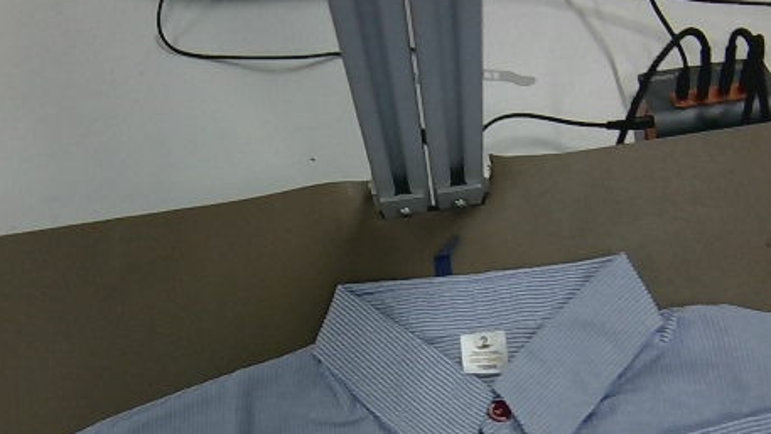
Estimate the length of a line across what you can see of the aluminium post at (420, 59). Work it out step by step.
Physical span ≈ 6.0 cm
Edges: (345, 64), (482, 56)
Apparent span = √((482 - 345)² + (64 - 56)²) = 137 px
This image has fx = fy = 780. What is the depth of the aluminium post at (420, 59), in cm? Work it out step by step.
Distance from the camera = focal length · physical span / apparent span = 780 · 6.0 / 137 = 34.2 cm
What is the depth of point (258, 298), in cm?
46.5
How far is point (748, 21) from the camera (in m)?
0.62
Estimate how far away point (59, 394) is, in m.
0.46
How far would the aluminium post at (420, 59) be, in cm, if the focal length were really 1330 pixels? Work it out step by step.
Distance from the camera = focal length · physical span / apparent span = 1330 · 6.0 / 137 = 58.2 cm
